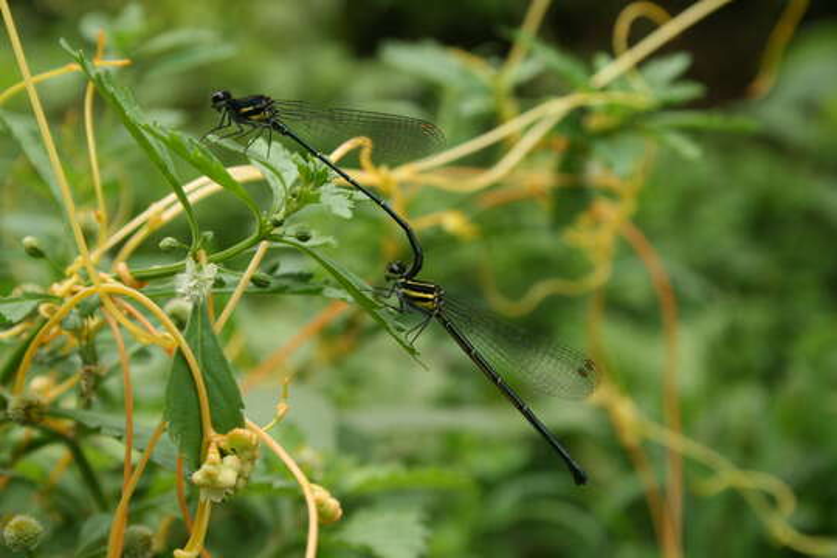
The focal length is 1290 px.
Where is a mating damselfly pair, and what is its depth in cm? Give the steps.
Location: (405, 289)
Endpoints: (222, 90), (585, 481)
Span in pixels = sqrt((585 - 222)**2 + (481 - 90)**2) = 534 px
Physical span ~ 7.9 cm
Distance = focal length * physical span / span in pixels = 1290 * 7.9 / 534 = 19.1 cm
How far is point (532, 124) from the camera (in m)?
0.235
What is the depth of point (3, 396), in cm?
14.9
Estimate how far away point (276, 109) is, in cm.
17.4
